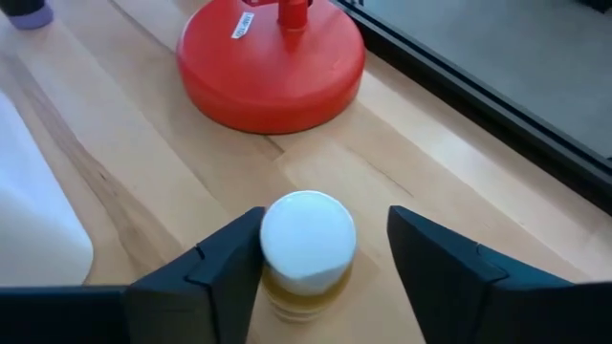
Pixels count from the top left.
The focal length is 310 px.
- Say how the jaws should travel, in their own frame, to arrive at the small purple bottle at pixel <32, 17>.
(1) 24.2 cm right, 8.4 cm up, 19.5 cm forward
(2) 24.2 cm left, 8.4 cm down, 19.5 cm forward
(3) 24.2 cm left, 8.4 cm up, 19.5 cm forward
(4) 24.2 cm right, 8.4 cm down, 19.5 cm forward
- 3
